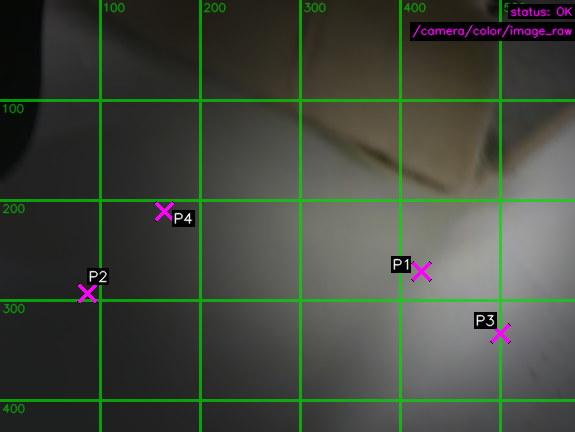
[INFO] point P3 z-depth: 16.4 centimetres
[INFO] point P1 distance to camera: 16.4 centimetres
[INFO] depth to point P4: 14.3 centimetres
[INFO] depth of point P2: 12.9 centimetres
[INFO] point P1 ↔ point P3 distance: 2.2 centimetres
